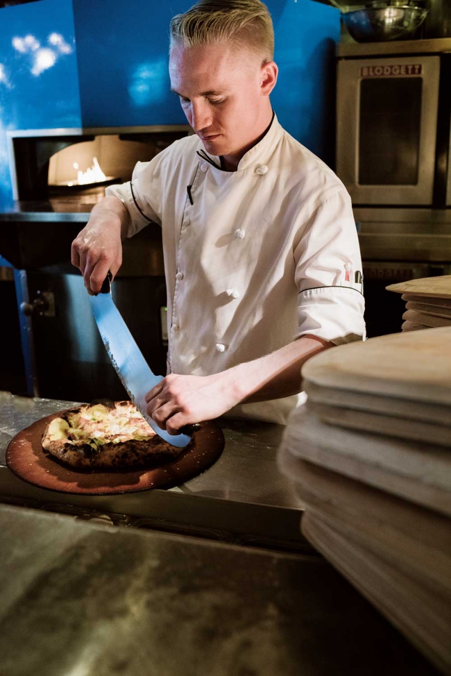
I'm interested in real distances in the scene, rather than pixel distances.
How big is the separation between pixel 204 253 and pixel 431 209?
201 centimetres

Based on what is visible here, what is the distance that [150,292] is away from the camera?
3422mm

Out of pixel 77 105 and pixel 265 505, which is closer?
pixel 265 505

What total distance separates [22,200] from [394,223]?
2383 mm

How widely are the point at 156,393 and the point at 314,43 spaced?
2.84 m

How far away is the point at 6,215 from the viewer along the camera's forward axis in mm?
3350

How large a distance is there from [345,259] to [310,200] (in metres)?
0.23

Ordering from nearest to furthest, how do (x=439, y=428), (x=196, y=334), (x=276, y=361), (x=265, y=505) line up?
1. (x=439, y=428)
2. (x=265, y=505)
3. (x=276, y=361)
4. (x=196, y=334)

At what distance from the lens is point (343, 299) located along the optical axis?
1.58 m

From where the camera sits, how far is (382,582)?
0.50 meters

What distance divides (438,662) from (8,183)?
4.28m

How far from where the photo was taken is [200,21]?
62.6 inches

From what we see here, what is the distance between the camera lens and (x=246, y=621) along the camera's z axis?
53cm

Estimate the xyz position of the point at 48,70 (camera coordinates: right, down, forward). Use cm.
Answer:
(-110, -166, 374)

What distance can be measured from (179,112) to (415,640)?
351 centimetres

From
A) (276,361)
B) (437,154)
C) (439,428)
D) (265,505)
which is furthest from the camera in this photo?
(437,154)

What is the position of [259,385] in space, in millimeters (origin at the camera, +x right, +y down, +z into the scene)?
(81, 113, 1447)

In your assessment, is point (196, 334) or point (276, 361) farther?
point (196, 334)

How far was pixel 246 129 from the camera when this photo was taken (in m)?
1.77

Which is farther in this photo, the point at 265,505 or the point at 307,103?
the point at 307,103

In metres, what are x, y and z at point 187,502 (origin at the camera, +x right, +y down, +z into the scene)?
(-0.08, 0.33, 1.22)

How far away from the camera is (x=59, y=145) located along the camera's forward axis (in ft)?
13.1

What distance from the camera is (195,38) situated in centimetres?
159
